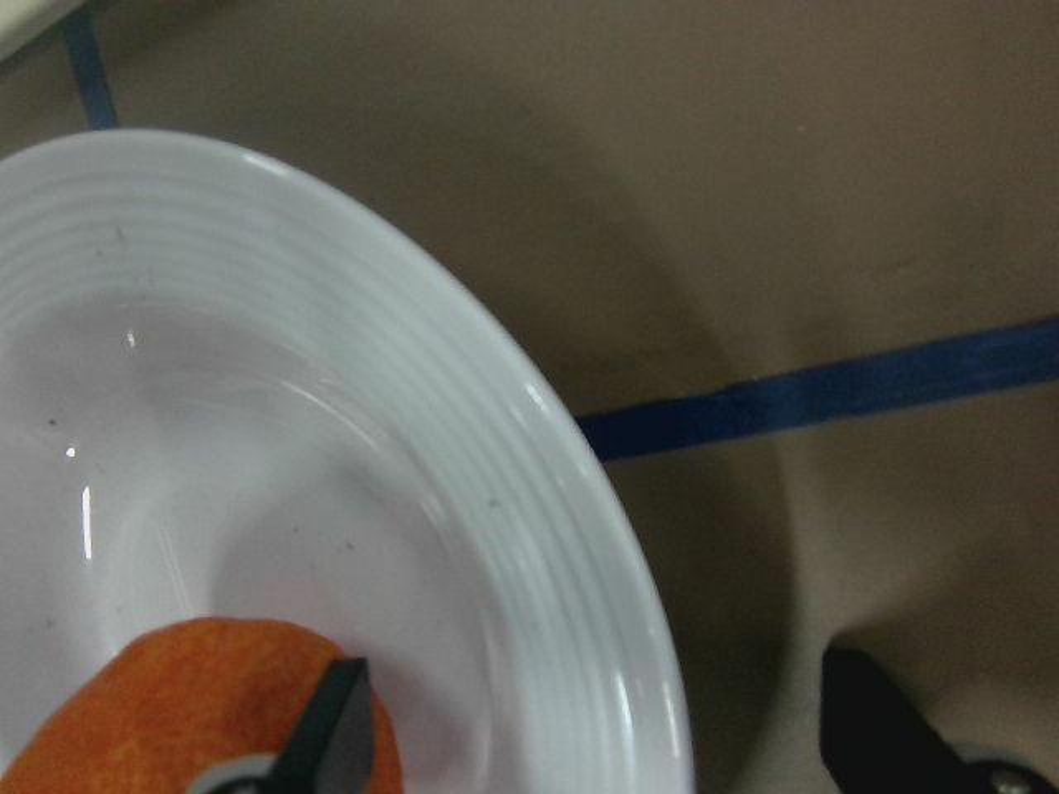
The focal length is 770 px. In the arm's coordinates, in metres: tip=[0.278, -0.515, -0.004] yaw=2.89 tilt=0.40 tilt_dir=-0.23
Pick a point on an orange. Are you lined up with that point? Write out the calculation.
Orange: pixel (201, 720)
Going straight down, the gripper lands at: (589, 673)
Gap right in the image ≈ -0.053 m
Gap up in the image ≈ 0.006 m (measured parallel to the ground, though from here the point appears below the landing spot)
Image right, in the arm's axes = (cos(yaw), sin(yaw)) = (cos(2.89), sin(2.89)) = (-0.969, 0.249)
Image up, in the arm's axes = (-sin(yaw), cos(yaw)) = (-0.249, -0.969)
Move = gap right × image right + gap up × image up = -0.053 × (-0.969, 0.249) + 0.006 × (-0.249, -0.969) = (0.050, -0.019) m
Goal = tip + move = (0.278, -0.515) + (0.050, -0.019) = (0.328, -0.534) m
Length of the move = √(0.050² + (-0.019)²) = 0.053 m
Lined up (within 0.02 m)? 0.053 ≥ 0.02, so no
